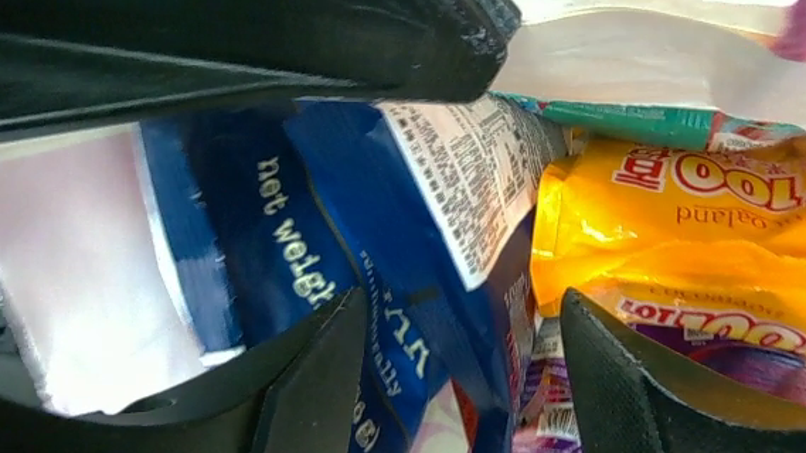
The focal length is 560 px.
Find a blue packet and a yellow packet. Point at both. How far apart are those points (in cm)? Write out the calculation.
Blue packet: pixel (445, 176), depth: about 15.1 cm
Yellow packet: pixel (772, 247), depth: about 17.2 cm
Gap in the image plane: about 10.3 cm
Depth gap = 17.2 - 15.1 = 2.1 cm
Total distance = sqrt(gap in the image plane^2 + depth gap^2) = sqrt(10.3^2 + 2.1^2) = 10.5 cm
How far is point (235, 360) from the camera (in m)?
0.095
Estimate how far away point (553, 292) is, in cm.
19.7
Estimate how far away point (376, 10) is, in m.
0.070
